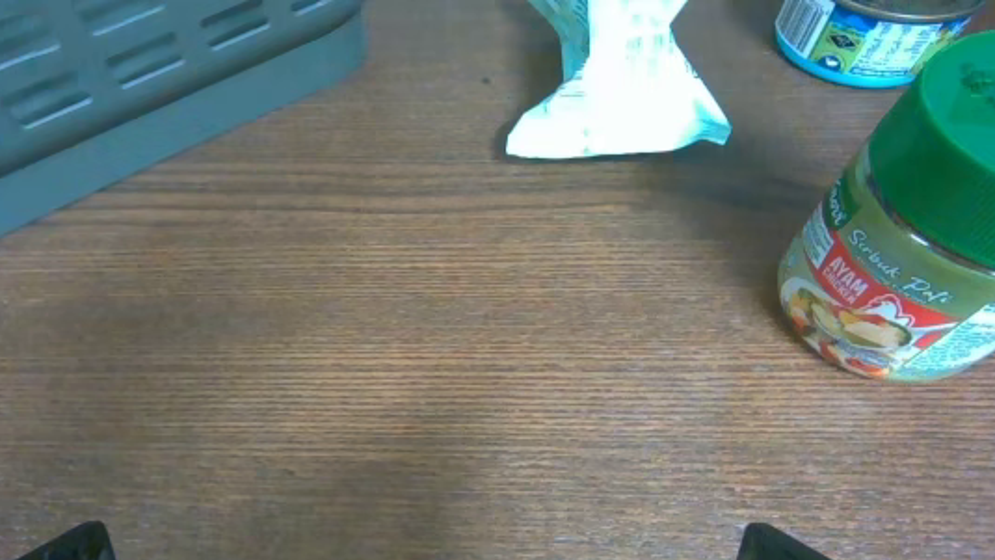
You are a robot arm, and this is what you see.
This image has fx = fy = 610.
As the wrist camera sees it, which direction, right or left, brings the gripper toward contact with the jar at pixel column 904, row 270? -> right
Splitting the photo down the middle, which half would be safe to throw away if the jar is needed, left or right? -> left
